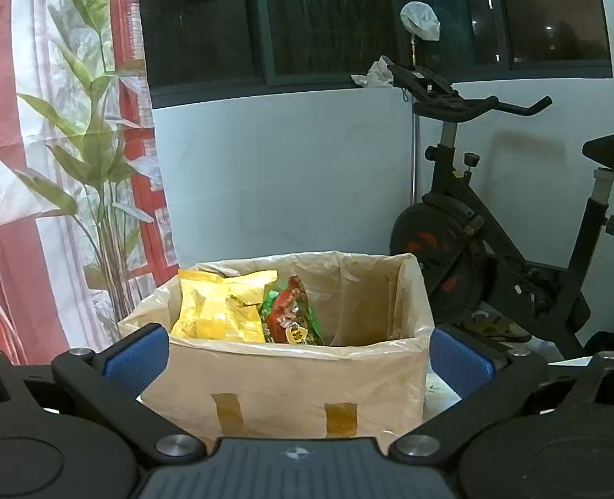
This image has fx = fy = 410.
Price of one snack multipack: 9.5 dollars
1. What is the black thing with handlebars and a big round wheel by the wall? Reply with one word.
Bike
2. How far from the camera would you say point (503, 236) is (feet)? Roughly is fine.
4
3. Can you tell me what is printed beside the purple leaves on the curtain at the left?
The leaves printed on the curtain are green, not purple.
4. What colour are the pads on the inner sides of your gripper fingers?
Dark blue
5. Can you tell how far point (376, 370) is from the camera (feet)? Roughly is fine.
1
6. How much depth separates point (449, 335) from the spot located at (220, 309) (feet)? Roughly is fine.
1
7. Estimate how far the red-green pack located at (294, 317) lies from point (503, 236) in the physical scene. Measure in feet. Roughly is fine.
3
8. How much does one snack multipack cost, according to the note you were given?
One snack multipack costs 9.5 dollars.
